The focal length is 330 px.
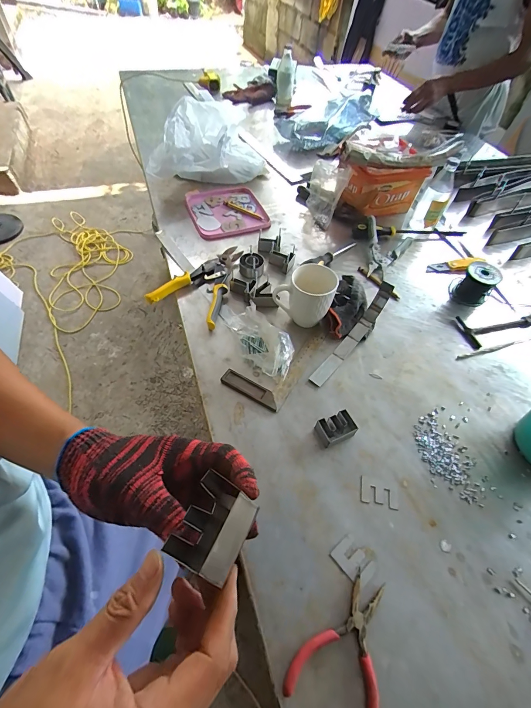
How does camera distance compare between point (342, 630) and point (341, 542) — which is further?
point (341, 542)

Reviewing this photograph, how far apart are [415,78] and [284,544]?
2.207 m

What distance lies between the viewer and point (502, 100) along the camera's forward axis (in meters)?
1.267

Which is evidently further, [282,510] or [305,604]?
[282,510]

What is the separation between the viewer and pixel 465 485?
19.70 inches

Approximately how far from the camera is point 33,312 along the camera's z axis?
1.586m

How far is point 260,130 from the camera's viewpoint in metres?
1.243

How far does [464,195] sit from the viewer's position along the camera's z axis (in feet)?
3.244

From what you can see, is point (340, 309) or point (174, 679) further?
point (340, 309)

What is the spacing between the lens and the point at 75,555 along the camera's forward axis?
1.166 ft

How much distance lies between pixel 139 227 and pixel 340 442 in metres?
1.946

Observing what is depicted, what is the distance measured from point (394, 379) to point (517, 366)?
25.4cm

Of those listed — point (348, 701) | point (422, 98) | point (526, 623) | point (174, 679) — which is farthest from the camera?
point (422, 98)

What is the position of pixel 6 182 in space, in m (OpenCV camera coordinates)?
(-1.570, -1.042, 2.014)

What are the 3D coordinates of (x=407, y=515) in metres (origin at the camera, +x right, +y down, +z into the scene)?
(0.202, 0.230, 0.473)

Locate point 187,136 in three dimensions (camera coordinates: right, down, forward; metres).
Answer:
(-0.201, -0.559, 0.855)

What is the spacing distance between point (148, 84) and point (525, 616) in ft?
5.988

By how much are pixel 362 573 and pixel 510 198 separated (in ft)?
3.516

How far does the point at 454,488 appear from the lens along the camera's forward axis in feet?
1.633

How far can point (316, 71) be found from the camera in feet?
5.314

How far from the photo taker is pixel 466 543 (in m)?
0.456

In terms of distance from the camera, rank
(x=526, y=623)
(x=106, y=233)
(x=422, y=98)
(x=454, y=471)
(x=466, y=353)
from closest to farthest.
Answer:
(x=526, y=623), (x=454, y=471), (x=466, y=353), (x=422, y=98), (x=106, y=233)

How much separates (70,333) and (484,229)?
1.667m
